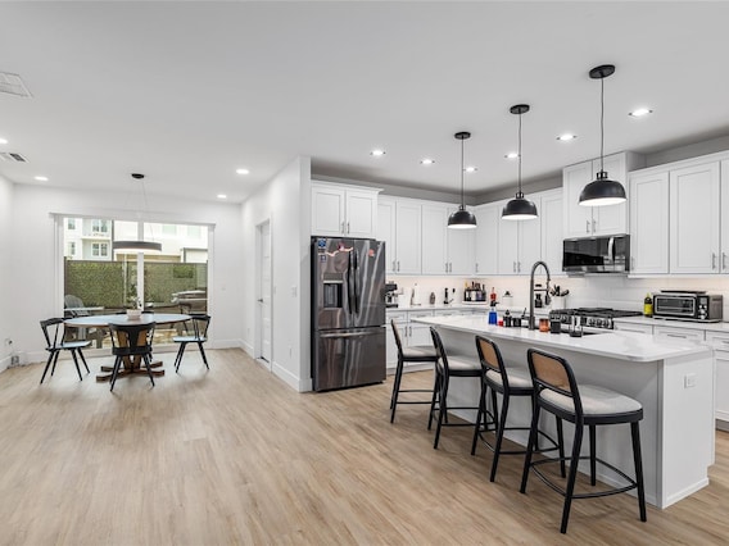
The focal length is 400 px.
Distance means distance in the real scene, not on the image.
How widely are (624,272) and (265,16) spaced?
4.60 m

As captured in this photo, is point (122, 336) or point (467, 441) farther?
point (122, 336)

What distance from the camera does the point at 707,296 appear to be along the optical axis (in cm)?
401

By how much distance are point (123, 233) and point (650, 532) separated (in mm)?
8107

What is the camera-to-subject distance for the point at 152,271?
747 centimetres

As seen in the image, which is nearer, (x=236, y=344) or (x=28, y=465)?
(x=28, y=465)

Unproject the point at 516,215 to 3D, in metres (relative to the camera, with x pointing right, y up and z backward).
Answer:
(1.35, 0.51, -3.54)

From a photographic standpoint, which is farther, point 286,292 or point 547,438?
point 286,292

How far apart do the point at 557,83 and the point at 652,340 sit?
2.02 meters

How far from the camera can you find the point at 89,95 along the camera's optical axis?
10.9ft

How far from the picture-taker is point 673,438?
8.01ft

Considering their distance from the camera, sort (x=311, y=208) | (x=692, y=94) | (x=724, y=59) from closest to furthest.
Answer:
(x=724, y=59) → (x=692, y=94) → (x=311, y=208)

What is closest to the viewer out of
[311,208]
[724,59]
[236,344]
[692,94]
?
[724,59]

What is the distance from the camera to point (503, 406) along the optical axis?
9.06ft

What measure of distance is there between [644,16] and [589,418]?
90.4 inches

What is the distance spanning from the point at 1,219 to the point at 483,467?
7.19 metres

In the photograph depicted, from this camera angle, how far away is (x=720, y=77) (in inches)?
117

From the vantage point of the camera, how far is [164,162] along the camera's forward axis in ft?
17.2

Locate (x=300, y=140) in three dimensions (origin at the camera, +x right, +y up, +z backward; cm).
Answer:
(-69, 145, -440)

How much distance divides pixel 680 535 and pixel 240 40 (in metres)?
3.85

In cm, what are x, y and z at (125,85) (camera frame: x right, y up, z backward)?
(-185, 145, -314)

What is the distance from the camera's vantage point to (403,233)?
629 cm

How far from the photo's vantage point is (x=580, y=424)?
2194 millimetres
